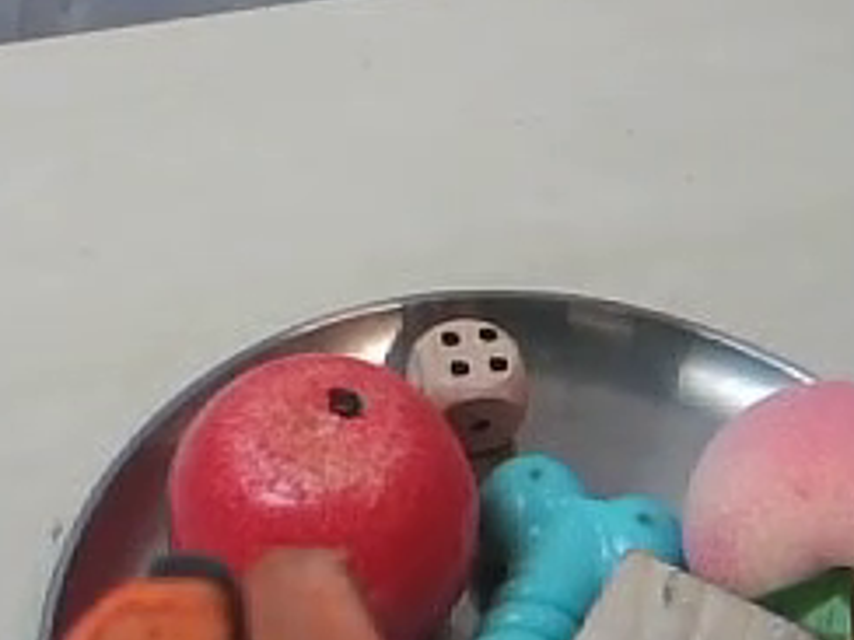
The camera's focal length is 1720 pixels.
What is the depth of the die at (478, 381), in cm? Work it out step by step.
True span ~ 3.9 cm
Opposite edges: (435, 327), (516, 428)
Span in the image = sqrt((516 - 435)**2 + (428 - 327)**2) = 129 px
Distance = focal length * true span / span in the image = 1720 * 3.9 / 129 = 52.0 cm
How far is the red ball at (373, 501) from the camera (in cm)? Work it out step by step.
True span ~ 7.9 cm
Opposite edges: (196, 416), (473, 550)
Span in the image = sqrt((473 - 196)**2 + (550 - 416)**2) = 308 px
Distance = focal length * true span / span in the image = 1720 * 7.9 / 308 = 44.1 cm
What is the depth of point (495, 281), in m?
0.579
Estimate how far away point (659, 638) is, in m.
0.414
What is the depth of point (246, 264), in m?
0.588
